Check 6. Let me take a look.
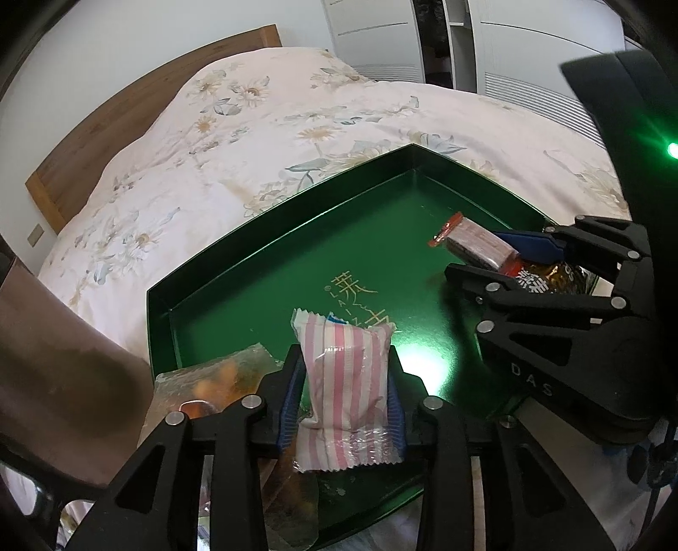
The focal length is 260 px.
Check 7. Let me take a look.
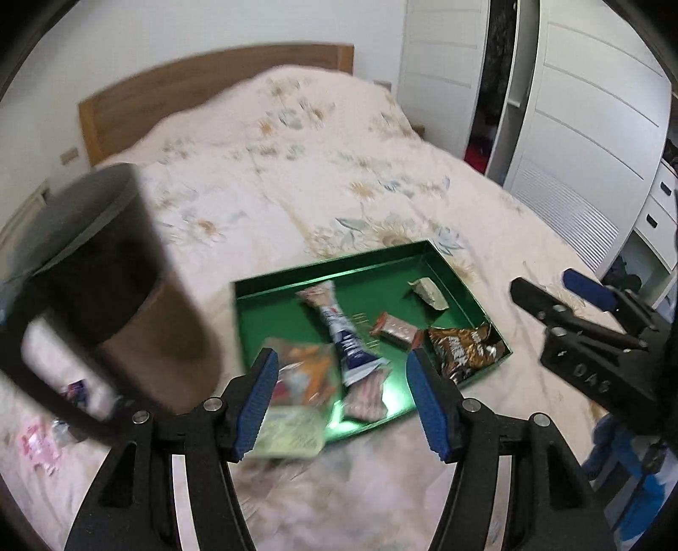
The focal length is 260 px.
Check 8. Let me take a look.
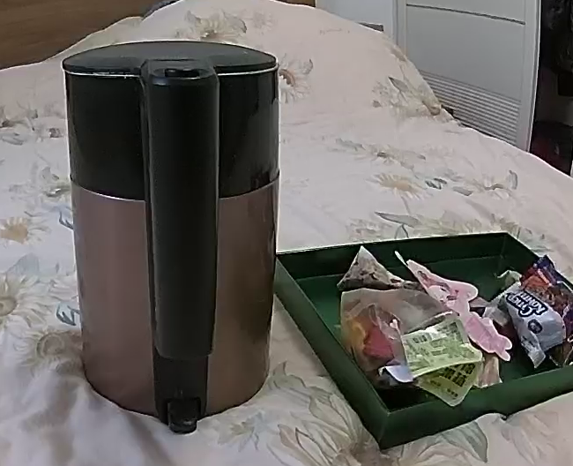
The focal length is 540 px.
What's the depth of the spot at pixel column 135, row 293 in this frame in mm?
313 millimetres

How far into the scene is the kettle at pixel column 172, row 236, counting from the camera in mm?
240 millimetres

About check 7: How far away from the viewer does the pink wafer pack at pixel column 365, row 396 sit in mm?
241 millimetres

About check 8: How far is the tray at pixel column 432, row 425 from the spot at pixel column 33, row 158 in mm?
858 millimetres

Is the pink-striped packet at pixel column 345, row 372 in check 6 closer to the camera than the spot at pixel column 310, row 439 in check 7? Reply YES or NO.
YES

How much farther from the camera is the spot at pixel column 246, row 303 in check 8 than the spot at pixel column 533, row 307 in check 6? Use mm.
263 millimetres

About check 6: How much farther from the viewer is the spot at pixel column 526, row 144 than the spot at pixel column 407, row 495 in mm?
179 millimetres

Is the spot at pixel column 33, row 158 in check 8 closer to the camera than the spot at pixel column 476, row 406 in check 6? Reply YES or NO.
NO

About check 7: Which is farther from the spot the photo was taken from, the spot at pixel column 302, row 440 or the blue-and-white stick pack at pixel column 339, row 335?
the blue-and-white stick pack at pixel column 339, row 335

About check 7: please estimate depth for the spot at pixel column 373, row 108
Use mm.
875 millimetres

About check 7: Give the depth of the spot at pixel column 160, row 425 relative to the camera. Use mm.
60 millimetres

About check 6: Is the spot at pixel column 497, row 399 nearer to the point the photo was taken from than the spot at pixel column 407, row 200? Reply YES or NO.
YES

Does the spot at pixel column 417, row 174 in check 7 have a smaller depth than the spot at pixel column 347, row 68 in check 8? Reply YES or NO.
YES

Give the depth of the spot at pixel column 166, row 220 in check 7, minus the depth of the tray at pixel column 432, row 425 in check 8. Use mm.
130 millimetres

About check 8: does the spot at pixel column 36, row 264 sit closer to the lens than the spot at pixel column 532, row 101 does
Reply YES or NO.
YES

